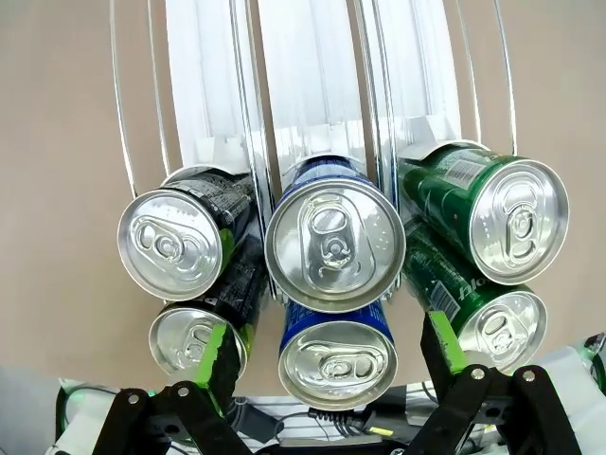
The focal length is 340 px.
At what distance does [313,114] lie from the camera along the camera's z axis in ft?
0.773

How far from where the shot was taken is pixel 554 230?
11.7cm

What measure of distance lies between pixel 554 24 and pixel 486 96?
11.5cm

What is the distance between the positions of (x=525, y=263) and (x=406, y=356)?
0.210m

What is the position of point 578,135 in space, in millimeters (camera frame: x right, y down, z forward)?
(253, -88, 233)

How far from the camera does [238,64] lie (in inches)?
8.86

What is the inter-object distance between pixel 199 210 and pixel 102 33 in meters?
0.223

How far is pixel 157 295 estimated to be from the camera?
0.488ft

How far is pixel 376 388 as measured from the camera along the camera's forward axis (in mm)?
141

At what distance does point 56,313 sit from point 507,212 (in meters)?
0.420

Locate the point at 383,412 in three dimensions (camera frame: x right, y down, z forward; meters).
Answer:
(0.123, 0.276, 0.463)

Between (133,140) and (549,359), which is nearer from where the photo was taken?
(133,140)

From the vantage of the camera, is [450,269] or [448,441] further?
[450,269]

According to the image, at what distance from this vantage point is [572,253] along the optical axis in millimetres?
266

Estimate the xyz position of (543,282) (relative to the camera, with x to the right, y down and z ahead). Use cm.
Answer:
(23.6, 4.9, 27.6)

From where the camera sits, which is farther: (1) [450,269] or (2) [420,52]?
(2) [420,52]

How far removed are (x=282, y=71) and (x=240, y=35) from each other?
0.043 metres

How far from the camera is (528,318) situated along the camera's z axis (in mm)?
129

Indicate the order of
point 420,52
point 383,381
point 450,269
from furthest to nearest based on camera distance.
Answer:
point 420,52 > point 450,269 > point 383,381

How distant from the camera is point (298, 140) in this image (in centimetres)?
24.1

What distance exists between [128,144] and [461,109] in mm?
269

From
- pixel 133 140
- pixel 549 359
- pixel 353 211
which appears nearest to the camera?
pixel 353 211

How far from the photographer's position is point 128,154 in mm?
254
